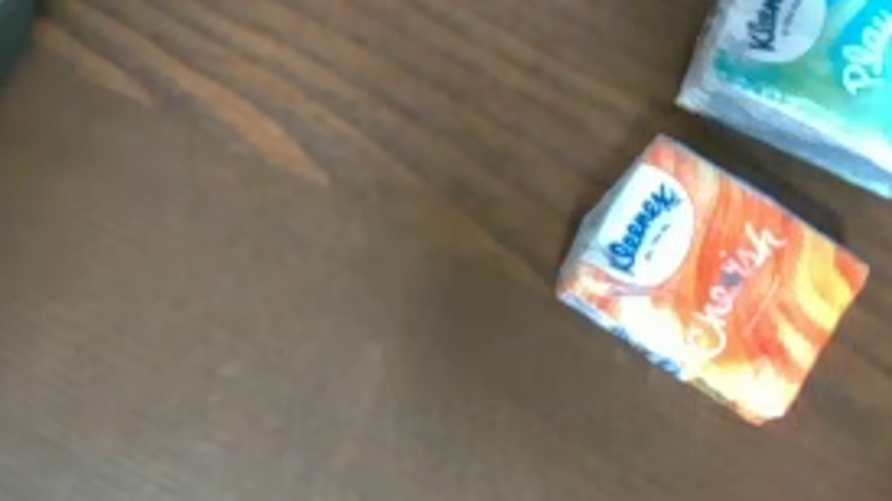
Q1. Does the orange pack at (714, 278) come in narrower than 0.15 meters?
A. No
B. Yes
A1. B

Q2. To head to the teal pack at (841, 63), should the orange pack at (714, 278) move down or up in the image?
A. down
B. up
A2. B

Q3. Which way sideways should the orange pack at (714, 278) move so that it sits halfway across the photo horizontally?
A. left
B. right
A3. A

